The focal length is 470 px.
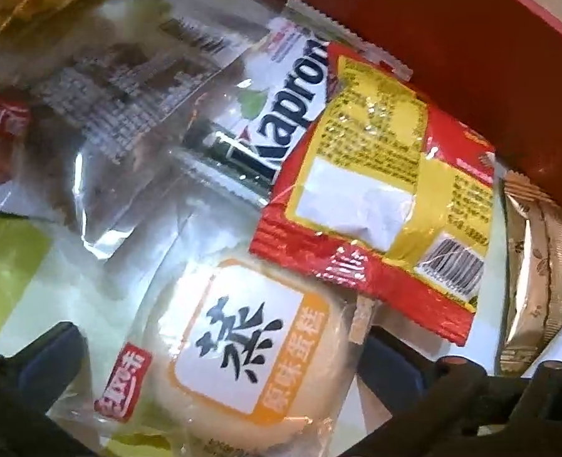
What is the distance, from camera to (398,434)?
67mm

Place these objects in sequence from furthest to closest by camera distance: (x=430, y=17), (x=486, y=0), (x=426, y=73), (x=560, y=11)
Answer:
(x=560, y=11) > (x=426, y=73) > (x=430, y=17) > (x=486, y=0)

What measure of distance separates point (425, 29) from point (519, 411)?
0.128 m

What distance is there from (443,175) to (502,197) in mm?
53

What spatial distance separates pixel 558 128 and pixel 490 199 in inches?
1.67

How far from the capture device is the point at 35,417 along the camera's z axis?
2.44 inches

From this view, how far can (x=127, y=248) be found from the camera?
152 millimetres

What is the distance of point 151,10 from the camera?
0.157m

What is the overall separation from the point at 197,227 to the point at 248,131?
0.036 metres

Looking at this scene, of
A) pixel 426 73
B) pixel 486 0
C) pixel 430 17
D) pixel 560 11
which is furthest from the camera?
pixel 560 11

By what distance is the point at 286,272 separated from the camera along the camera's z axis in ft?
0.437

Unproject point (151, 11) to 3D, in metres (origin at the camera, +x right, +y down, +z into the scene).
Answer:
(-0.047, -0.082, 0.158)

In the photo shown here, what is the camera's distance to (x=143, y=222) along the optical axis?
153 millimetres

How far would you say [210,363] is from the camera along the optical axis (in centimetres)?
12.5

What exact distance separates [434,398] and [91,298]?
0.115 m

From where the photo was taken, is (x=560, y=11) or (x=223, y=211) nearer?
(x=223, y=211)

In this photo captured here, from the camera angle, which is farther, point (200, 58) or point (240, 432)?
point (200, 58)

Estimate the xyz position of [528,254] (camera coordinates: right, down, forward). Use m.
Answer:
(0.096, 0.010, 0.161)

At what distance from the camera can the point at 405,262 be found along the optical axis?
133 mm

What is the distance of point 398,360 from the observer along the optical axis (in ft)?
0.346

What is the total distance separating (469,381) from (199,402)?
0.074 m

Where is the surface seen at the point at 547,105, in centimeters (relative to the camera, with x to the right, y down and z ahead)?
(9.4, -4.2, 14.0)

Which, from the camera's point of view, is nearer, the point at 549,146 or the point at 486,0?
the point at 486,0
